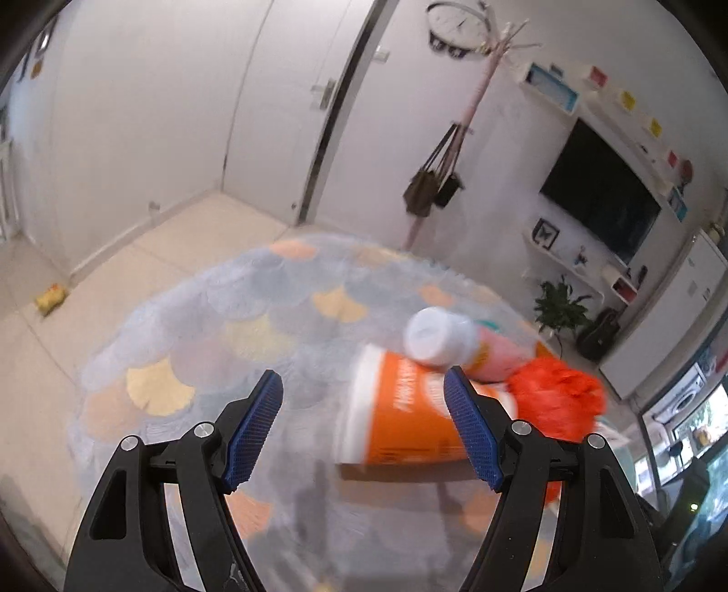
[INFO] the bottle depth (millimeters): 181
